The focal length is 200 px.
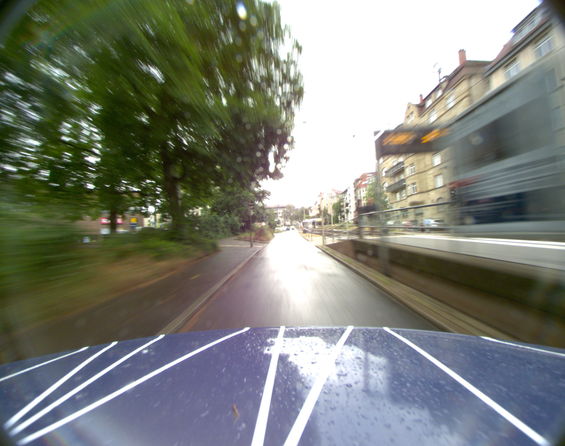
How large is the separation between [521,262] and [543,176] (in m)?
1.46

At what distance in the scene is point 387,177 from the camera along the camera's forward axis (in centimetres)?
4501

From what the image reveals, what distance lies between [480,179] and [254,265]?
7.56m

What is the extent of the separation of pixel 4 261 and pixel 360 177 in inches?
3391

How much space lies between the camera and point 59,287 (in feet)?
13.2

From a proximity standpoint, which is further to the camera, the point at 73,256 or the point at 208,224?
the point at 208,224

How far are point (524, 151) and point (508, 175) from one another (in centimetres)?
28

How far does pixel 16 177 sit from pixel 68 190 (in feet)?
15.0

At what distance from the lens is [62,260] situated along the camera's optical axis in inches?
179

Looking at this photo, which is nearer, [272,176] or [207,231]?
[272,176]

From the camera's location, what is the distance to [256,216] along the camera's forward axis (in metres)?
28.1

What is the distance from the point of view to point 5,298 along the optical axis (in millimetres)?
3259

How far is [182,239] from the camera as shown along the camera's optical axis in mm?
9821

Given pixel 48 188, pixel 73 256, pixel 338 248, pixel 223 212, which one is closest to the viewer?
pixel 73 256

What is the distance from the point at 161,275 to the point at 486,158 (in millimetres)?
7820

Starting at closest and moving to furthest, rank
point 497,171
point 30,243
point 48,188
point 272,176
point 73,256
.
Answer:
point 497,171, point 30,243, point 73,256, point 272,176, point 48,188

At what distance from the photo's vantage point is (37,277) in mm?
3982

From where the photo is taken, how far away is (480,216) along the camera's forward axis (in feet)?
8.98

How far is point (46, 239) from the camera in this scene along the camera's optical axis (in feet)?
13.1

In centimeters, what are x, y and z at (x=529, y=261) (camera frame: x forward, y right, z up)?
(288, 355, -56)

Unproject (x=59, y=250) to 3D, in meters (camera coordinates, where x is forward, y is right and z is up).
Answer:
(4.12, -4.58, -0.56)

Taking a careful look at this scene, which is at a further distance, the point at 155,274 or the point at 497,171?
the point at 155,274

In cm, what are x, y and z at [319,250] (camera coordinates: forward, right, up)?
(1168, 215, -163)
